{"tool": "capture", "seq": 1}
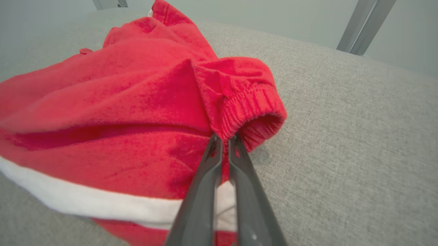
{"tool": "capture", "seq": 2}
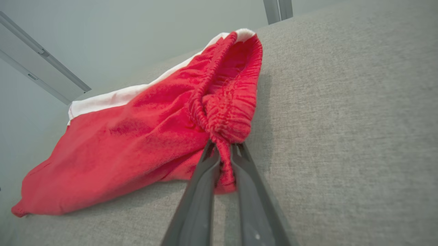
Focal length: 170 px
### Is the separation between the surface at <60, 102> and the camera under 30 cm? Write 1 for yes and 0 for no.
0

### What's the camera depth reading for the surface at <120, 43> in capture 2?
About 65.7 cm

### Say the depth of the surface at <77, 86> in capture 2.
About 91.6 cm

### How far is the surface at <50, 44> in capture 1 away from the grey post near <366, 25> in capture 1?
About 69.0 cm

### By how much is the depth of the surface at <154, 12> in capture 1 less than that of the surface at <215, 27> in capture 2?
32.9 cm

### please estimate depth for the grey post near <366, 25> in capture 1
About 41.6 cm

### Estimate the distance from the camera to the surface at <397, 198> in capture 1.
About 9.9 cm

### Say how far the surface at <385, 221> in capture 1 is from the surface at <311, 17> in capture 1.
About 53.7 cm

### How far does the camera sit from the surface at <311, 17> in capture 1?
About 46.2 cm

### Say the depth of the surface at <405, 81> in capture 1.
About 18.3 cm

